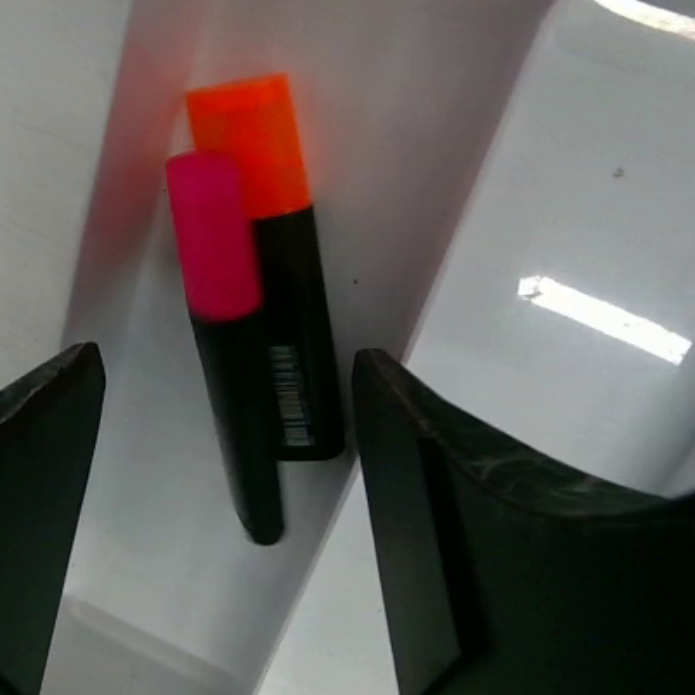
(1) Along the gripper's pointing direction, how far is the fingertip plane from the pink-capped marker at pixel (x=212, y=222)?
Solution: Moving straight along its axis, the tool tip reaches the level of the pink-capped marker at pixel (x=212, y=222) after 3.0 cm.
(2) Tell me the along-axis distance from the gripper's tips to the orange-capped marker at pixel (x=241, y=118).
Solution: Ignoring sideways offset, the orange-capped marker at pixel (x=241, y=118) is ahead of the fingertips along the gripper's pointing direction by 4.6 cm.
